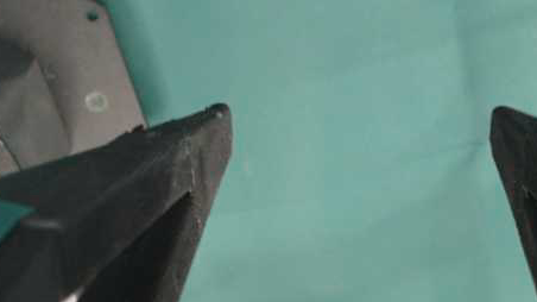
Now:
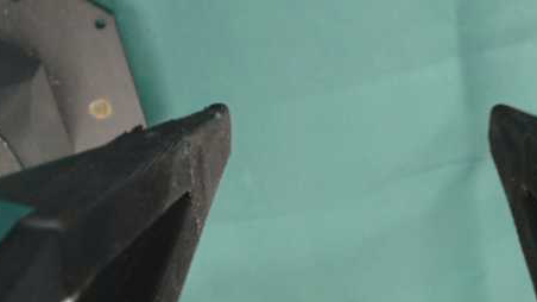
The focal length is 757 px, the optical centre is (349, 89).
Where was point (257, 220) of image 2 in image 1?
[258, 210]
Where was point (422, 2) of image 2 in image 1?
out of view
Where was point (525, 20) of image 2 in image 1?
[524, 1]
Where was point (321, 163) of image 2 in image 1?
[321, 151]
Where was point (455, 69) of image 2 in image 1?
[454, 52]
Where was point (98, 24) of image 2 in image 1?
[90, 16]
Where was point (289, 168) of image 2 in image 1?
[289, 156]
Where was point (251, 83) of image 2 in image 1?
[247, 72]
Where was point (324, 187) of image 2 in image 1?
[325, 175]
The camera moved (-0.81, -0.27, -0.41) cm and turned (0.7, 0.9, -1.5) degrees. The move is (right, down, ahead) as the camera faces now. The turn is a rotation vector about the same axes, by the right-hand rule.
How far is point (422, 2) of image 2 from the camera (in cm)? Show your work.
In image 1: out of view, so can't triangulate
Estimated depth ≈ 42.1 cm
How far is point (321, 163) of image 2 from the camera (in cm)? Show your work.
In image 1: (321, 151)
Lens distortion: small
With the camera's turn undone = (321, 151) rotated by (-0.7, -0.9, 1.5) degrees = (307, 159)
Disparity in x = 307 − 321 = -14 px
Pixels from centre = 307 − 349 = -42 px
Depth = (focal length × move right − pixels from centre × move ahead) ÷ disparity = (757 × (-0.81) − (-42) × (-0.41)) ÷ (-14) = (-613.17 − 17.22) ÷ (-14) = -630.39 ÷ (-14) = 45.0 cm
